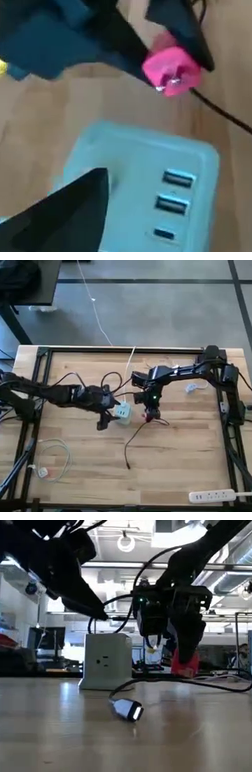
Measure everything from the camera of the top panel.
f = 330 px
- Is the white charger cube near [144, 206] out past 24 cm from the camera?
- Nope
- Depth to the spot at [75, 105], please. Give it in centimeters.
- 27.3 cm
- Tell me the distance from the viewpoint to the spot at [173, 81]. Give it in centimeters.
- 22.5 cm
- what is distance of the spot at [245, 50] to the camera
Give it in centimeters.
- 28.6 cm
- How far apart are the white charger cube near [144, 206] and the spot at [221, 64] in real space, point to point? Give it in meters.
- 0.185 m
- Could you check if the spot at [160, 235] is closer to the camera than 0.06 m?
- Nope
